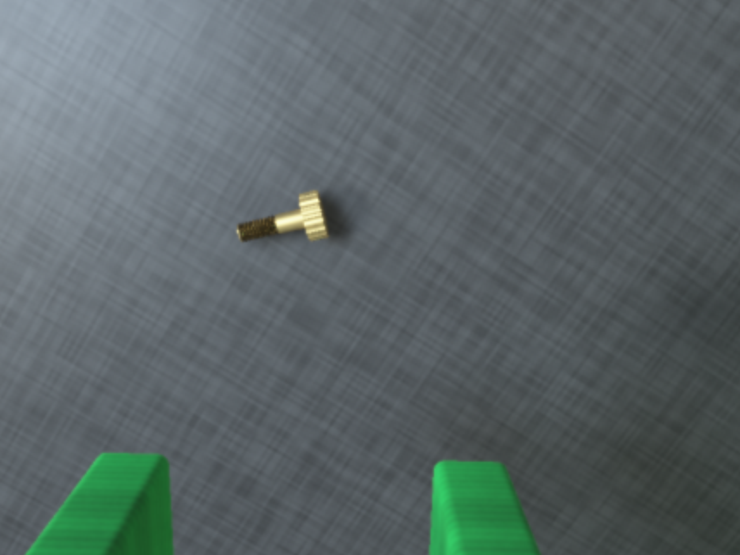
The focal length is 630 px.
Prompt: Who's closer to the camera, the bolt located at (291, 220) or the surface at (588, 498)?
Response: Between the surface at (588, 498) and the bolt located at (291, 220), the nearer to the camera turns out to be the bolt located at (291, 220).

Prompt: Find the depth of the surface at (75, 377).
Response: The surface at (75, 377) sits 8.0 inches from the camera.

Prompt: Determine whether the surface at (111, 187) is positioned at a distance of less than 5 inches from the camera. (Y/N)
Response: N

